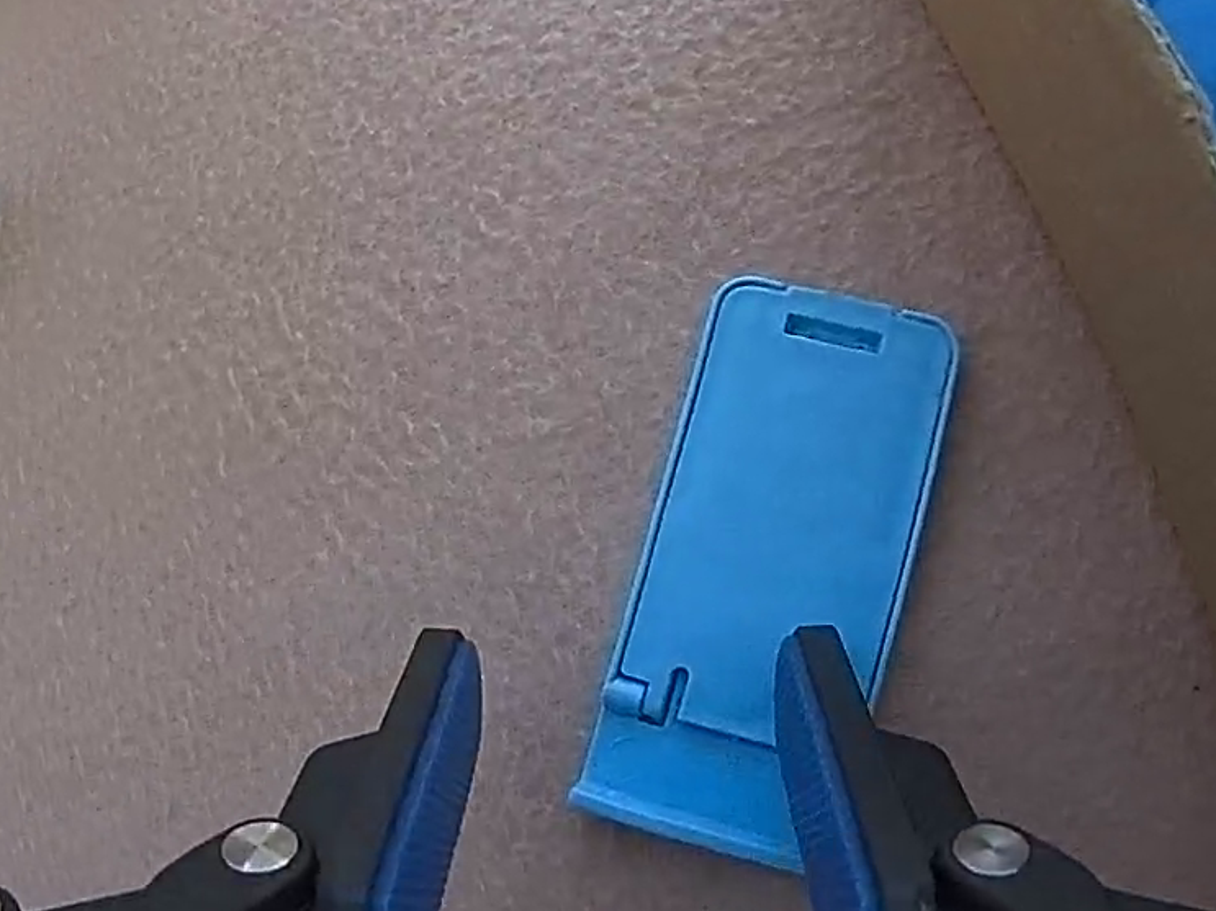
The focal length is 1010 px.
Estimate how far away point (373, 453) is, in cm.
15.7
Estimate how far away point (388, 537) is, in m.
0.153
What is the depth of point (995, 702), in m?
0.127
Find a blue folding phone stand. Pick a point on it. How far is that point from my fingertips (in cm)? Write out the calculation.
Where the fingertips would meet: pixel (637, 673), depth ≈ 12.9 cm
Blue folding phone stand: pixel (819, 403), depth ≈ 13.9 cm
Ahead = object depth - fingertip depth = 13.9 - 12.9 = 1.0 cm
Right of the fingertips ≈ 2.5 cm
Down from the fingertips ≈ -3.5 cm
Distance = √(ahead² + right² + down²) = √(1.0² + 2.5² + (-3.5)²) = 4.4 cm
